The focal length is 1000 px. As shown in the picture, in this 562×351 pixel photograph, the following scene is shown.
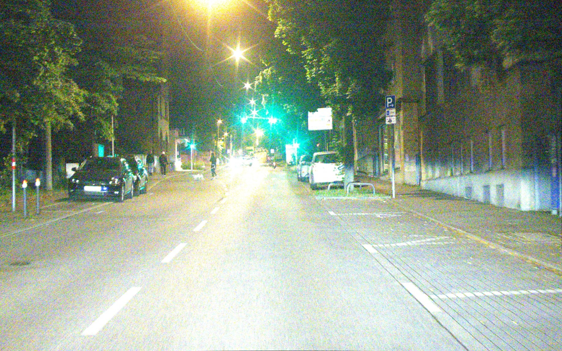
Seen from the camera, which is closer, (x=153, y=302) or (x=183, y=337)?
(x=183, y=337)

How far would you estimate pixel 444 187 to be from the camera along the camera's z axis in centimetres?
3429

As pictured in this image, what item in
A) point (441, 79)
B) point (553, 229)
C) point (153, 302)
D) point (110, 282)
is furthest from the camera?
point (441, 79)

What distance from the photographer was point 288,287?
37.1ft

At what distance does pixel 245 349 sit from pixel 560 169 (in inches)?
580

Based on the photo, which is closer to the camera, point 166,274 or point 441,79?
point 166,274

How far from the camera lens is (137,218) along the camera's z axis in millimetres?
23003

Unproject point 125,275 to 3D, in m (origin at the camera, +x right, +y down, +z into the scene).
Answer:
(-1.90, 1.27, 12.40)

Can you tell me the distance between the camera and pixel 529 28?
1447 centimetres

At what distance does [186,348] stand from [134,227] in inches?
496

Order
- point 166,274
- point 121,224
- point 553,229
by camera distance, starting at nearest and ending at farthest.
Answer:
point 166,274 < point 553,229 < point 121,224

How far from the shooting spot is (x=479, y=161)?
29.1m

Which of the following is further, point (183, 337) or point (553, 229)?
point (553, 229)

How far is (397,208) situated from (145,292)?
51.0ft

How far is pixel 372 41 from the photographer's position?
3398cm

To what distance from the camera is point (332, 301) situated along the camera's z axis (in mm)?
10349

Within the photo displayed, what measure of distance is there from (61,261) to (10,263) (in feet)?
2.26

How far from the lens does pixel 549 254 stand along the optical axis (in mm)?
13945

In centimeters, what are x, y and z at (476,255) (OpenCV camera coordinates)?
(286, 120, 1454)

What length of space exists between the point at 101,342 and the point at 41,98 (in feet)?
62.3

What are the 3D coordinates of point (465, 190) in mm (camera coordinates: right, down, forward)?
(5666, 559, 30494)

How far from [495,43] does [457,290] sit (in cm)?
729

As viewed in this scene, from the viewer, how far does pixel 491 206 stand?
24.1 m
